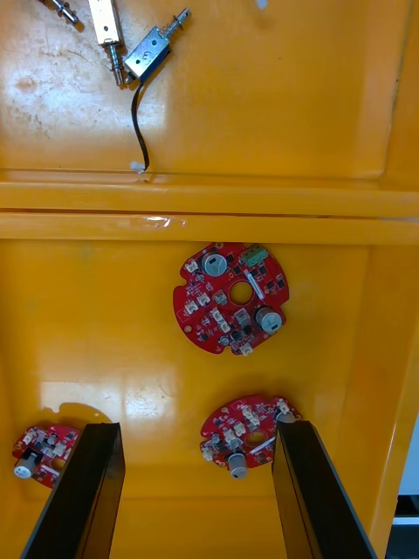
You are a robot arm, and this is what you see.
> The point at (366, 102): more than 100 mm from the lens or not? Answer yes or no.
yes
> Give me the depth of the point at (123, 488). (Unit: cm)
32.9 cm
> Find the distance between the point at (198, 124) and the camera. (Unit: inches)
9.4 in
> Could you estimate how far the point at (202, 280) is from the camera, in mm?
259 mm
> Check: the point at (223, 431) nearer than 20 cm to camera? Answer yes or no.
no
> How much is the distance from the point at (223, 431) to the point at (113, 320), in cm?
13.6 cm
